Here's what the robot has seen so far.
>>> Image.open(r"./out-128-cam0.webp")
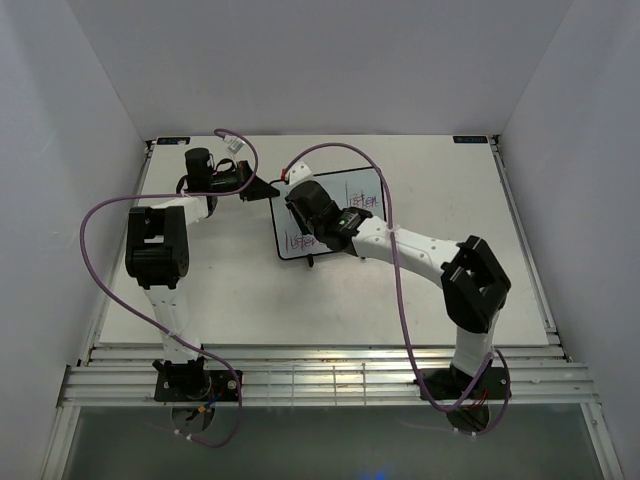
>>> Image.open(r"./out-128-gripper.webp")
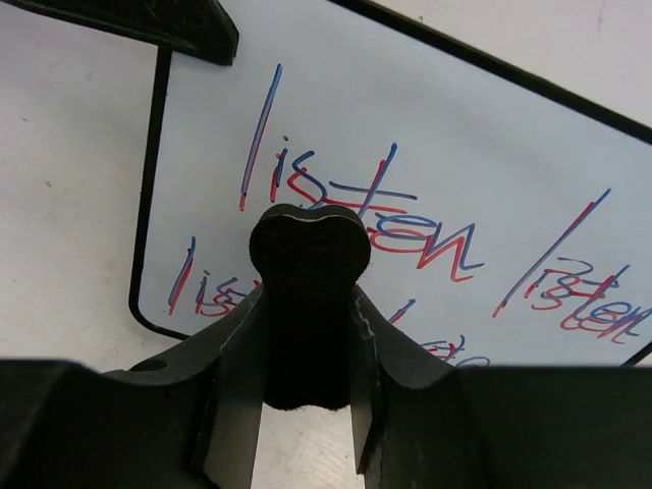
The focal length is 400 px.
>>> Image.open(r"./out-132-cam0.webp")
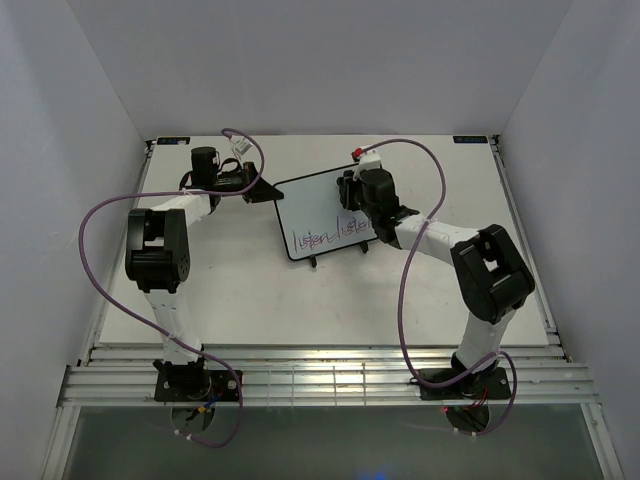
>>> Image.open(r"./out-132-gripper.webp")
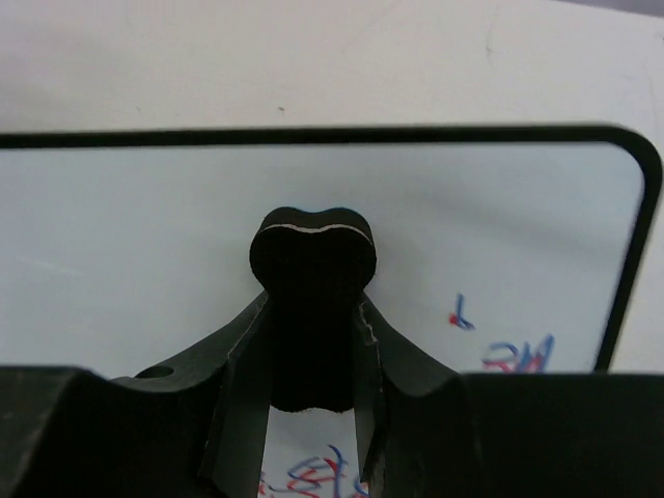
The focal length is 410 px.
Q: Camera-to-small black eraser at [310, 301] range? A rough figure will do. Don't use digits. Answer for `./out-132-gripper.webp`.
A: Thirteen centimetres.
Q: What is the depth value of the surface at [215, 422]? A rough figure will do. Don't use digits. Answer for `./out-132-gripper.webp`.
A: Seven centimetres.
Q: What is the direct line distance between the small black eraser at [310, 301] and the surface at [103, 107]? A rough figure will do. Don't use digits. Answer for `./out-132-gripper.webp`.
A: Thirty-three centimetres.
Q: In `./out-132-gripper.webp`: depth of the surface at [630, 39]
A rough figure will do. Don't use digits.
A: Thirty-two centimetres.
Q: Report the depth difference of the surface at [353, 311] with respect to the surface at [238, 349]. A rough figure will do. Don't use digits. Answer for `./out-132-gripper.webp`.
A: Three centimetres.
